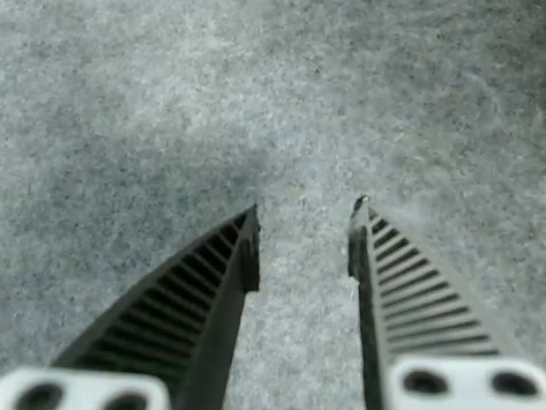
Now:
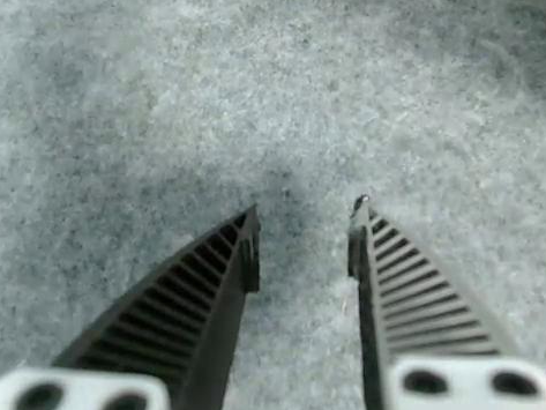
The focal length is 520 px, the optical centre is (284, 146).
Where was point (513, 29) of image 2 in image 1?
[492, 63]
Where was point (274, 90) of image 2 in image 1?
[291, 113]
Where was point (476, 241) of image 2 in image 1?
[460, 242]
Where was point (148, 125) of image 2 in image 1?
[183, 142]
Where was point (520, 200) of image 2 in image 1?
[496, 207]
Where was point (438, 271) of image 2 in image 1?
on the gripper
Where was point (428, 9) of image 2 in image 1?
[421, 45]
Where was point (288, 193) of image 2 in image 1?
[303, 202]
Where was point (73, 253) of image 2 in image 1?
[122, 252]
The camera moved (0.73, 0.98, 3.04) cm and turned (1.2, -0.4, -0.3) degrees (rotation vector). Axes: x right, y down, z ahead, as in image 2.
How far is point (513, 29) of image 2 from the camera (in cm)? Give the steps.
Match in image 1: (492, 63)
Lens distortion: small
With the camera's turn undone = (492, 63) rotated by (-1.2, 0.4, 0.3) degrees = (496, 75)
Parallax in y = 75 - 29 = 46 px
Pixels from centre = 75 - 146 = -71 px
Depth = (focal length · move down - pixels from centre · move ahead) / parallax = (520 · 0.98 - (-71) · 3.04) / 46 = (509.6 - (-215.84)) / 46 = 725.44 / 46 = 15.8 cm
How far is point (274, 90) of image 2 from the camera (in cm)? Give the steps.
Match in image 1: (291, 113)
Lens distortion: small
With the camera's turn undone = (291, 113) rotated by (-1.2, 0.4, 0.3) degrees = (295, 124)
Parallax in y = 124 - 90 = 34 px
Pixels from centre = 124 - 146 = -22 px
Depth = (focal length · move down - pixels from centre · move ahead) / parallax = (520 · 0.98 - (-22) · 3.04) / 34 = (509.6 - (-66.88)) / 34 = 576.48 / 34 = 17.0 cm
